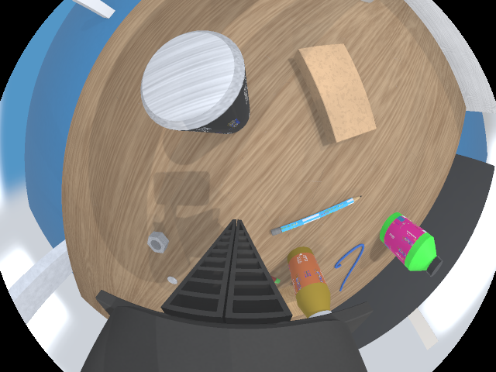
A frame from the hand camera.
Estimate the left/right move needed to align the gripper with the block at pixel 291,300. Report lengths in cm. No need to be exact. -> Right by 9 cm
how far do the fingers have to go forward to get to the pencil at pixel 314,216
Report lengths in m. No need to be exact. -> 0.08 m
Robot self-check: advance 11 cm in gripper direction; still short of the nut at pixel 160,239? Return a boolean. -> False
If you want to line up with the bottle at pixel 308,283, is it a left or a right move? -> Right
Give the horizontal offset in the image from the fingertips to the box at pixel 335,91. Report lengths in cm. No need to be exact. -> Right by 11 cm
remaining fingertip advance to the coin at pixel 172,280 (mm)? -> 95 mm
